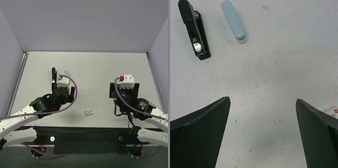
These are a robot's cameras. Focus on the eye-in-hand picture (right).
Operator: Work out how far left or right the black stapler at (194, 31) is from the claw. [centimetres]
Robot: Left by 18.2 cm.
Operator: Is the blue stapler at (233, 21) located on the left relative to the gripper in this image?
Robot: Yes.
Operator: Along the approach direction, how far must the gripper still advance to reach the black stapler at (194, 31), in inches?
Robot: 9.4 in.
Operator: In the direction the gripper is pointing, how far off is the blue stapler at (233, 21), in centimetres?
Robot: 27.1 cm.
